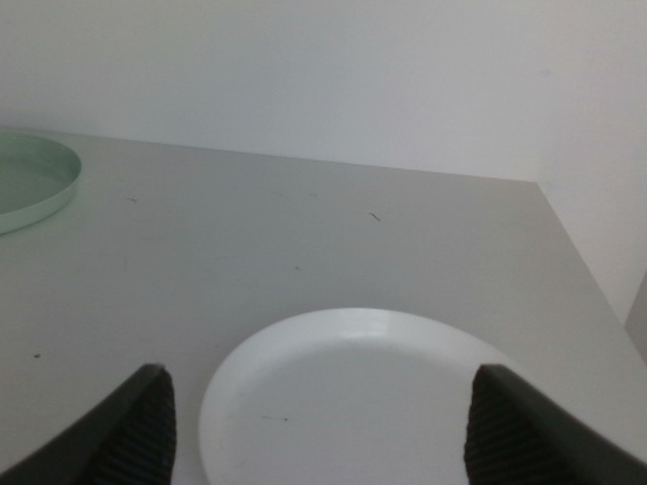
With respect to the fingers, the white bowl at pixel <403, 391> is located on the right.
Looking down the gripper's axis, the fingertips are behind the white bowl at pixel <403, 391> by 205 mm.
